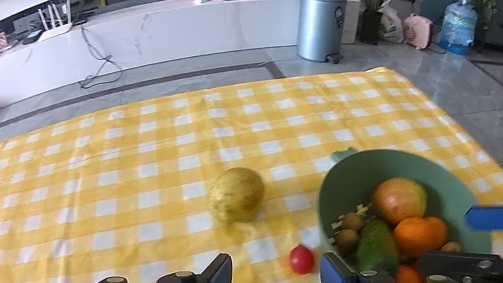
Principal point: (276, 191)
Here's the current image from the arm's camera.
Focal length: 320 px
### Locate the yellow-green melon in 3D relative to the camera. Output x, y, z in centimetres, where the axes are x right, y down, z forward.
(-4.0, 1.1, 33.3)

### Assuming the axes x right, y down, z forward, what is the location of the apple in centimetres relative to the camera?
(13.7, 1.7, 32.8)

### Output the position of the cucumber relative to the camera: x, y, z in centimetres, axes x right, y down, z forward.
(8.7, 5.2, 25.3)

